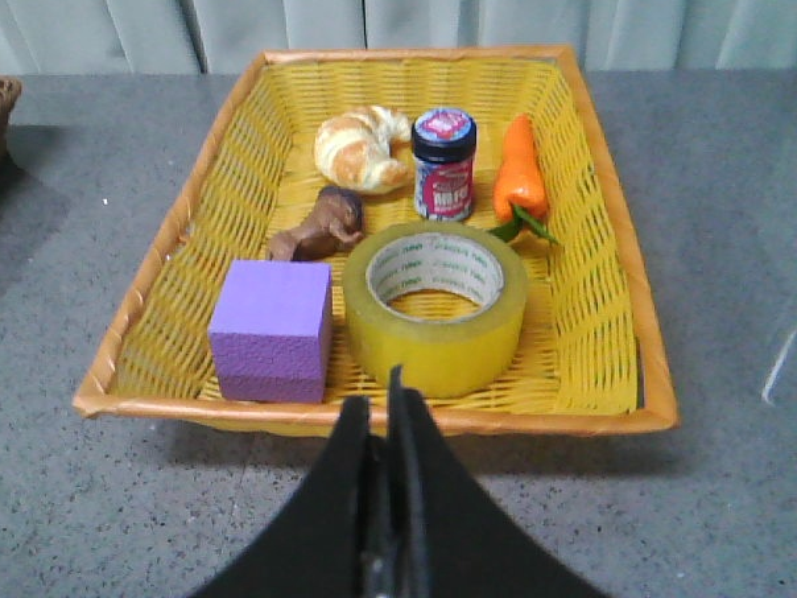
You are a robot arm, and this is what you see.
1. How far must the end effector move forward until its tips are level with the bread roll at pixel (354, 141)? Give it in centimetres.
41.9 centimetres forward.
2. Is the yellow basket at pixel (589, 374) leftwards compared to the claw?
No.
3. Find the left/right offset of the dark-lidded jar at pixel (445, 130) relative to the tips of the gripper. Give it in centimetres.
From here, 4.7 centimetres to the right.
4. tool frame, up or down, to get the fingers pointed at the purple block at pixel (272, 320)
For pointing at the purple block at pixel (272, 320), the required vertical shift in the gripper frame is down.
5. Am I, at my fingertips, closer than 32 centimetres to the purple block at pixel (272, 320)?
Yes.
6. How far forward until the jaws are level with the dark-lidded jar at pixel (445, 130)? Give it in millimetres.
370 millimetres.
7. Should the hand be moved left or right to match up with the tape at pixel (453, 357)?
For the tape at pixel (453, 357), it's right.
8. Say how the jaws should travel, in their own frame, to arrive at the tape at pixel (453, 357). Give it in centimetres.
Using the gripper's own axes, the move from the fingertips to the tape at pixel (453, 357) is 4.0 centimetres to the right, 9.9 centimetres down and 21.6 centimetres forward.
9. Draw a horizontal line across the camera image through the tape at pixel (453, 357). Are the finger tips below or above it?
In the camera image, the finger tips are below the tape at pixel (453, 357).
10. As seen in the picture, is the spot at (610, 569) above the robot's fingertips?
No.
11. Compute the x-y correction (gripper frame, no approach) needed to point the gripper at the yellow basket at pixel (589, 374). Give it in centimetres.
You'd move 11.6 centimetres to the right and 11.2 centimetres down.
